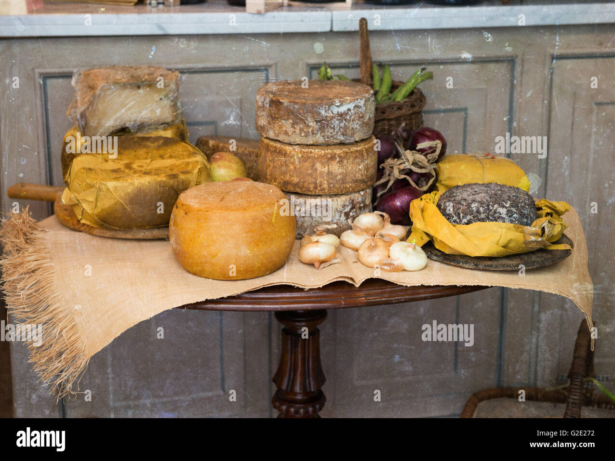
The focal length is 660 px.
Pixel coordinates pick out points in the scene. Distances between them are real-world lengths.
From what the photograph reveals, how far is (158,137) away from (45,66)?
0.46 m

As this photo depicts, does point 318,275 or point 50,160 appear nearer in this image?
point 318,275

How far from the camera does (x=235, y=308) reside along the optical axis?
120 cm

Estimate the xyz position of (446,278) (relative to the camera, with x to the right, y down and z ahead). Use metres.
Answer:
(0.27, 0.09, 1.26)

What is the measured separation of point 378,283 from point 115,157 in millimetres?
651

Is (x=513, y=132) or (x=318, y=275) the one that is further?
(x=513, y=132)

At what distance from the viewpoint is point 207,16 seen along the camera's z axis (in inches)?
70.5

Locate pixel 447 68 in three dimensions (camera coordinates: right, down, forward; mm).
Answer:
(419, -486, 1974)

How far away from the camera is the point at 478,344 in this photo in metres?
2.24

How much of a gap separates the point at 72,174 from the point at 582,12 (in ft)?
5.00

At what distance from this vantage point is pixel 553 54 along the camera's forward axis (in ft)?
6.55

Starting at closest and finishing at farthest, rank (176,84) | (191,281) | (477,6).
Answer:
(191,281), (176,84), (477,6)

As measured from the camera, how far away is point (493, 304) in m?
2.21

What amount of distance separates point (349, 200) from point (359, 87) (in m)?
0.25

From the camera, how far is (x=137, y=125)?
154 centimetres

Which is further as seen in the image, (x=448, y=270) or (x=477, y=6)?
(x=477, y=6)

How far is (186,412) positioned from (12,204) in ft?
2.70

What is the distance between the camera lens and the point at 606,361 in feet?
7.20

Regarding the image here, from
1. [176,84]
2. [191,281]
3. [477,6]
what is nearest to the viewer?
[191,281]

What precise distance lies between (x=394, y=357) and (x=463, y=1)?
114 cm

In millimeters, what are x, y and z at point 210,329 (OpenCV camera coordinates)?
(-301, 308, 2052)

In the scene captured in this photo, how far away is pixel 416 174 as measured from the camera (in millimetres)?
1553

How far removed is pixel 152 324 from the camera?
6.58 feet
